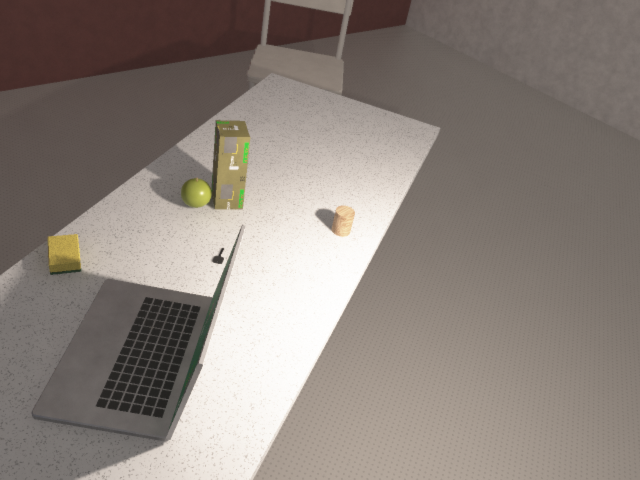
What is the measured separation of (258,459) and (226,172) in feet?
2.260

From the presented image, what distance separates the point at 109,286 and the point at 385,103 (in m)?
2.865

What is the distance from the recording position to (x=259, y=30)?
13.236 ft

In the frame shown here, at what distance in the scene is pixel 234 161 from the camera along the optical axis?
1397mm

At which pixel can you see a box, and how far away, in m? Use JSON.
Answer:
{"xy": [230, 164], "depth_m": 1.400}

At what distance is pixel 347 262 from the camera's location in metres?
1.399

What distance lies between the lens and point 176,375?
1.058 meters

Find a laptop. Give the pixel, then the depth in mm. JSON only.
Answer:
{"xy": [134, 358], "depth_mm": 1071}

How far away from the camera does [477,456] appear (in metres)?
1.859

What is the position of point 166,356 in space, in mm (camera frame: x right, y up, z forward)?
(-279, -212, 1086)

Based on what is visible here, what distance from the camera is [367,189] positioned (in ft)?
5.444

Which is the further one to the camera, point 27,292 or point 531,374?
point 531,374

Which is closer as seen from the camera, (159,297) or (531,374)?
(159,297)

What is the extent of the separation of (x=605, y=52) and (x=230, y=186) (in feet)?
11.355

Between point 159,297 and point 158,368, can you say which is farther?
point 159,297

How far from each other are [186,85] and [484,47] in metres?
2.384

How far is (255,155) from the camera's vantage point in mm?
1702

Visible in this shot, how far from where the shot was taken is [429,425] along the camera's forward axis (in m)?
1.920

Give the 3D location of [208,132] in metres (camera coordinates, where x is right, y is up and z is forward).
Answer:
(-0.328, 0.317, 1.759)
